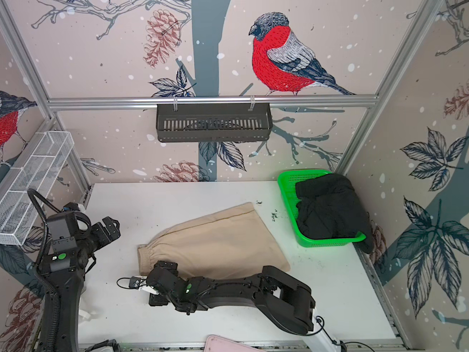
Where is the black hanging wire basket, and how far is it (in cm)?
(186, 122), 95.3 cm
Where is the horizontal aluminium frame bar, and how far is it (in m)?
(163, 102), 0.927 m
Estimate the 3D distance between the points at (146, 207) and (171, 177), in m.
0.20
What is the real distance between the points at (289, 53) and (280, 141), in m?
0.34
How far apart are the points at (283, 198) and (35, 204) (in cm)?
86.7
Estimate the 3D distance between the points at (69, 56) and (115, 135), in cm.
31.0
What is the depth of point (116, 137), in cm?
108.0
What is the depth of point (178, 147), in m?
1.12
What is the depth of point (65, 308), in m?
0.46
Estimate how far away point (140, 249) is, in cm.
96.3
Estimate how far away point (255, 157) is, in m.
1.17
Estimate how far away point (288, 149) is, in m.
1.14
